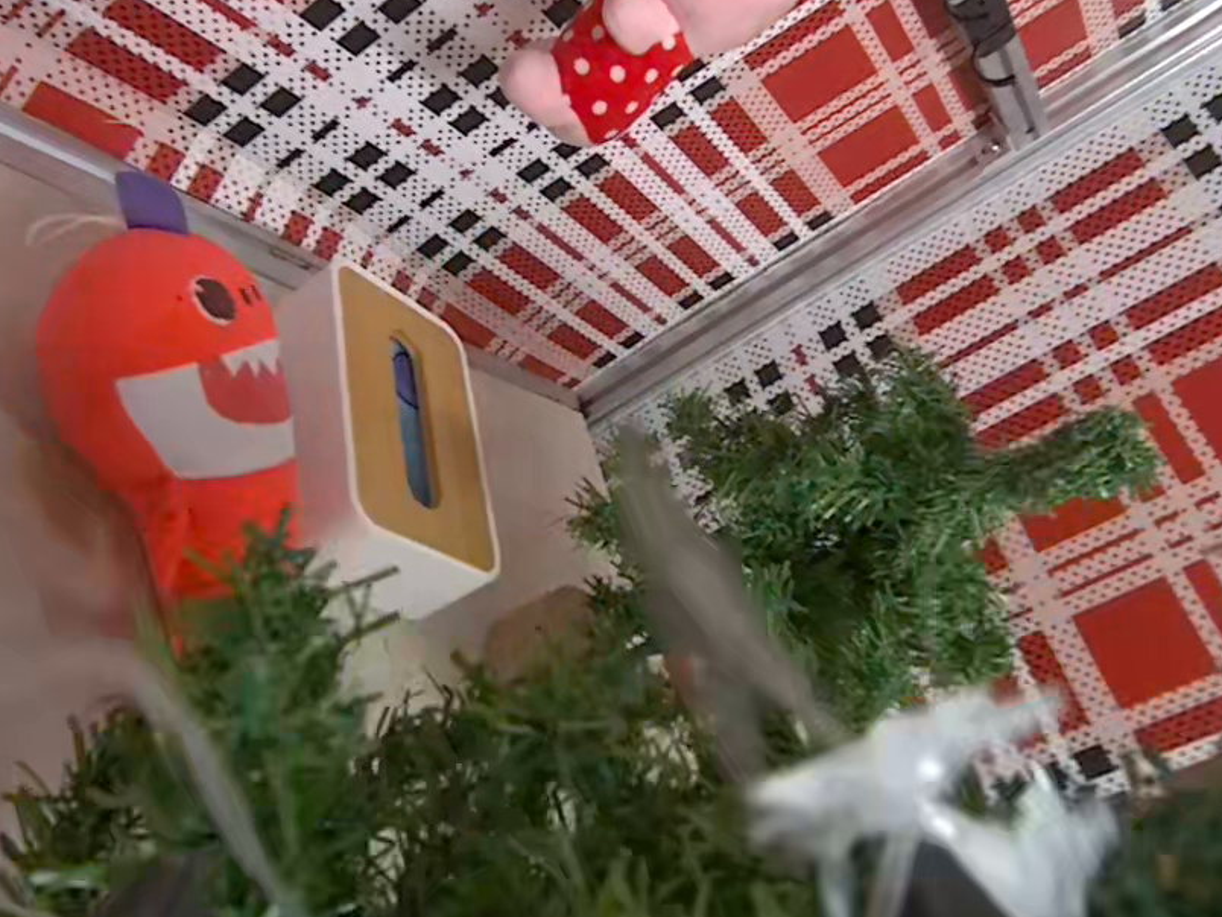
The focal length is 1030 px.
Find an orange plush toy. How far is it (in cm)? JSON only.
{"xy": [163, 385], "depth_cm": 42.4}
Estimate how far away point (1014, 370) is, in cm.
83.9
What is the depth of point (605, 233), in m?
0.85
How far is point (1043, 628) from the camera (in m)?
0.78
